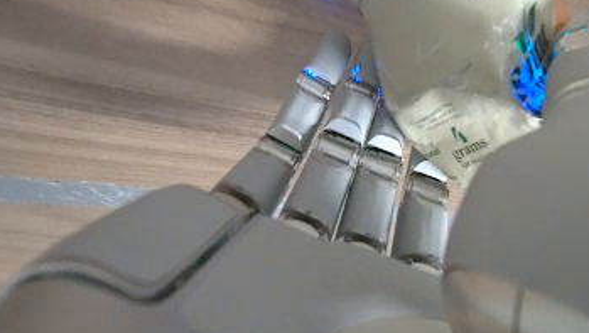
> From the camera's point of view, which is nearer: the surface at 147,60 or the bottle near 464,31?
the bottle near 464,31
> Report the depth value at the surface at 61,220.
around 24.7 cm
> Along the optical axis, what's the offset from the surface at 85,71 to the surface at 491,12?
around -9.8 cm
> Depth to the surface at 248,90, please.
around 19.8 cm
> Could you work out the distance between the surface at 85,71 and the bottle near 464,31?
around 16.2 cm
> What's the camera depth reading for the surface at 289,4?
around 16.8 cm
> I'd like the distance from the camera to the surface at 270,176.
around 10.1 cm
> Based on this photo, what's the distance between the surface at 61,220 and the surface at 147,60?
around 11.8 cm
